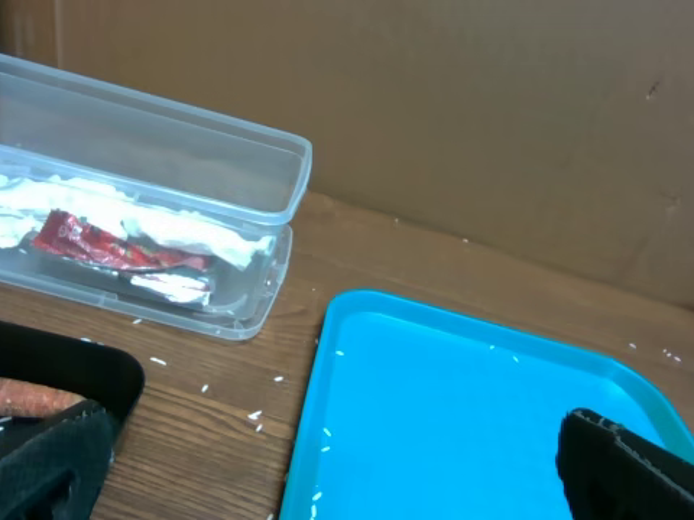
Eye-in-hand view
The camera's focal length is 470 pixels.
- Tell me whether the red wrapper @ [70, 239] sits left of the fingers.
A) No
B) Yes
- B)
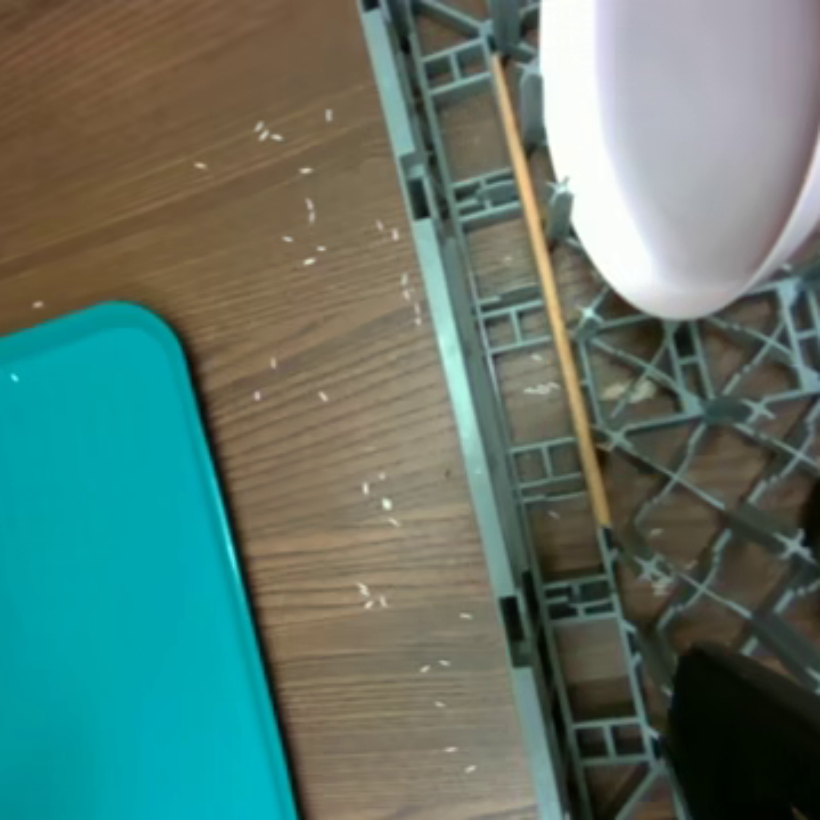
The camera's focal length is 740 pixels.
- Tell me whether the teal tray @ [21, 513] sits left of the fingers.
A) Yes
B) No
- A)
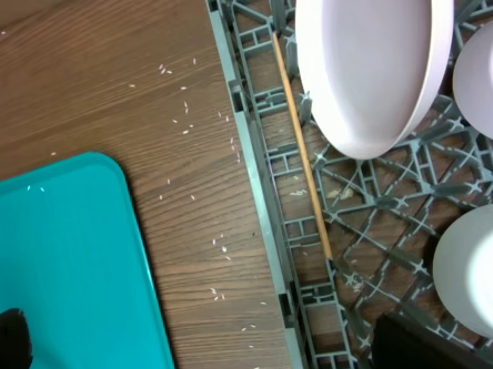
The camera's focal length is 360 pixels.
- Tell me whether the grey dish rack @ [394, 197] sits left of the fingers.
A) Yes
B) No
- B)
